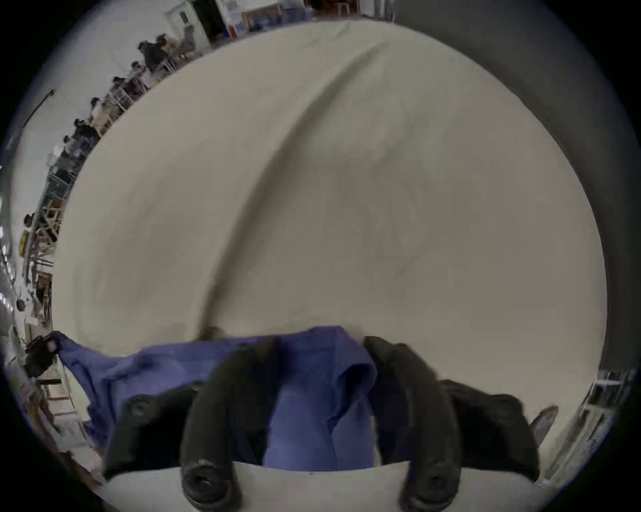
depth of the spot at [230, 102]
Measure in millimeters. Approximately 202 millimeters.
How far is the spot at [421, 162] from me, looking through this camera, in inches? It's about 6.7 inches away.
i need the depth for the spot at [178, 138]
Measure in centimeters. Approximately 20.0 centimeters.
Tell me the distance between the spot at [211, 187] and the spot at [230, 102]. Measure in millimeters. Roughly 166 millimeters.
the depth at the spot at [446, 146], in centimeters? It's roughly 16.9 centimeters from the lens.
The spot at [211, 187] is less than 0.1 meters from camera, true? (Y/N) N
